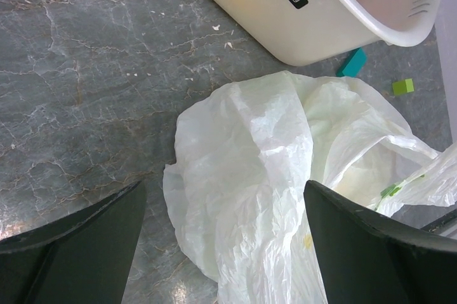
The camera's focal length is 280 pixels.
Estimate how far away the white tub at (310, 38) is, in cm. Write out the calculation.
Actual size ≈ 19.2 cm
Edges: (248, 33), (429, 33)
Size in pixels = 429 - 248 = 181 px
Depth = focal length · actual size / size in pixels = 280 · 19.2 / 181 = 29.7 cm
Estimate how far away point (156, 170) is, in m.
0.28
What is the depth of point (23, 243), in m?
0.07
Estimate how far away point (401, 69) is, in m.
0.54
